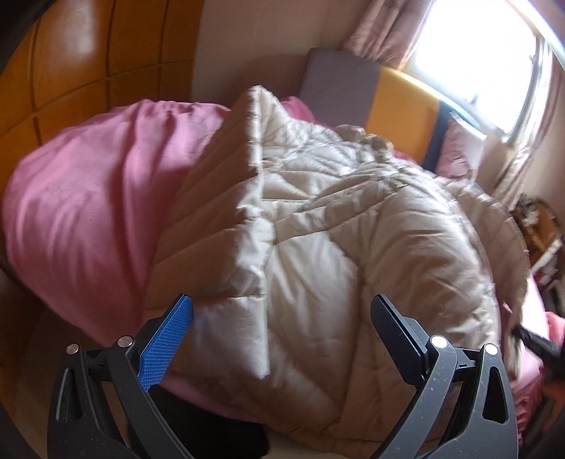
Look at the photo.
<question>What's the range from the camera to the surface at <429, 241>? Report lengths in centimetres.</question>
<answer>13.3 centimetres from the camera.</answer>
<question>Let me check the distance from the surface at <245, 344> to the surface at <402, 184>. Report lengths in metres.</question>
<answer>Close to 0.213 metres.</answer>
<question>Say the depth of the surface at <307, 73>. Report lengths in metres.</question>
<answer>The camera is 0.944 metres from the surface at <307, 73>.</answer>
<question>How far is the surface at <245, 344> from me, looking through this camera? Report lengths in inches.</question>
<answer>4.1 inches.</answer>
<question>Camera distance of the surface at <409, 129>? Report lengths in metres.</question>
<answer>The camera is 0.959 metres from the surface at <409, 129>.</answer>
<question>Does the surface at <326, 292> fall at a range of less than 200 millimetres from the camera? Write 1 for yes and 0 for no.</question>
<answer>1</answer>
